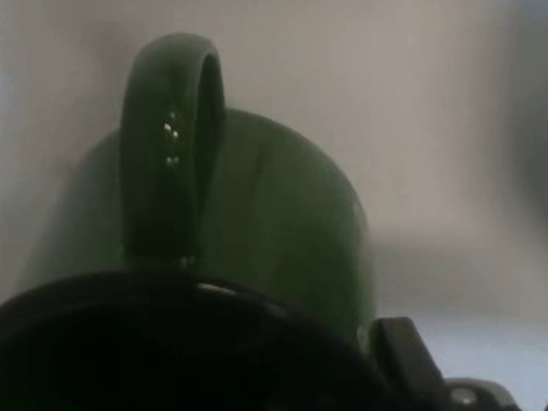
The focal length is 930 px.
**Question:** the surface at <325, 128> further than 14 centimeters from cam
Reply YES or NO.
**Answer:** YES

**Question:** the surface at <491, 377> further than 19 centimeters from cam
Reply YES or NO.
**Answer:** YES

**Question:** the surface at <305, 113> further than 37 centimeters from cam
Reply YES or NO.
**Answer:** NO

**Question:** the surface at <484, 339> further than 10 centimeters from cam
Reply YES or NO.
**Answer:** YES

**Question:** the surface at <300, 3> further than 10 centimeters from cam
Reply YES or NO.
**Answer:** YES

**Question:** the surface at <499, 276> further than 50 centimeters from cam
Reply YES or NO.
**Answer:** NO

